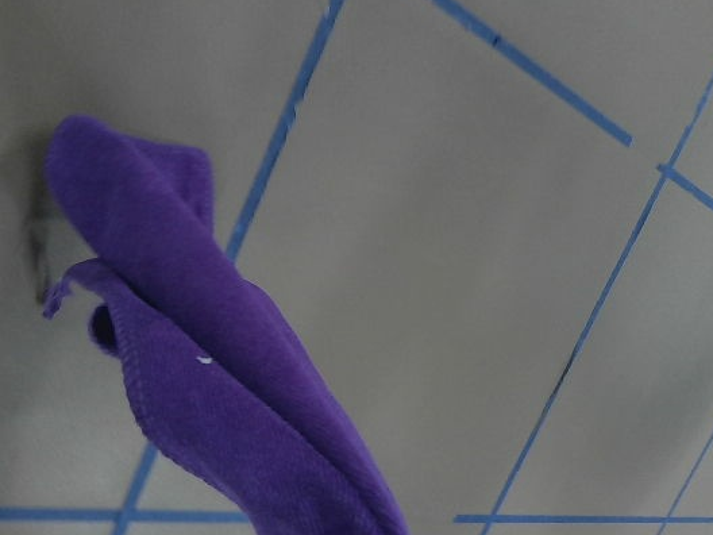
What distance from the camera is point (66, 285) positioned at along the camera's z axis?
1.149ft

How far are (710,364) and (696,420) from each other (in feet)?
0.296

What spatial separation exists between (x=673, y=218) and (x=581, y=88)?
218 mm

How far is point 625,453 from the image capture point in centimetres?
76.7

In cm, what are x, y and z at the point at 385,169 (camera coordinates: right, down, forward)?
(2.0, -6.8, 43.9)

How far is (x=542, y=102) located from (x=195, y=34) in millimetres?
278

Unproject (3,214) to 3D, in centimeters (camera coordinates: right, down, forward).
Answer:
(-18.3, -2.8, 32.5)

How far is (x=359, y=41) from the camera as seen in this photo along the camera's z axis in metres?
0.394

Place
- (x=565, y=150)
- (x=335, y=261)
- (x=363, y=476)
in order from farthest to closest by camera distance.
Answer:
(x=565, y=150) > (x=335, y=261) > (x=363, y=476)

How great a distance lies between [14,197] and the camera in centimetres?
32.5

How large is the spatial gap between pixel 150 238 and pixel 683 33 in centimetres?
50.9

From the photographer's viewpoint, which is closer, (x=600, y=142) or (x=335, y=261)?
(x=335, y=261)

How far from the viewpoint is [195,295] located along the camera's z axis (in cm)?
24.1

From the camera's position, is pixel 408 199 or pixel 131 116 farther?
pixel 408 199

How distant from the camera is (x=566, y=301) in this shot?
0.600 meters

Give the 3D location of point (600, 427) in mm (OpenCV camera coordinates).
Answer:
(277, 182, 713)

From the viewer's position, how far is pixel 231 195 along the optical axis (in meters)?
0.386

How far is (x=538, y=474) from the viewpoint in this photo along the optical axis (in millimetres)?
680

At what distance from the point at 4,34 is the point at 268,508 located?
25.7 centimetres

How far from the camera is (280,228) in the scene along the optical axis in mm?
412

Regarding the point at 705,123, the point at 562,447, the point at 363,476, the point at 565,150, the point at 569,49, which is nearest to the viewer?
the point at 363,476

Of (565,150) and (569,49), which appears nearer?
(569,49)

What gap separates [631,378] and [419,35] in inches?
19.24
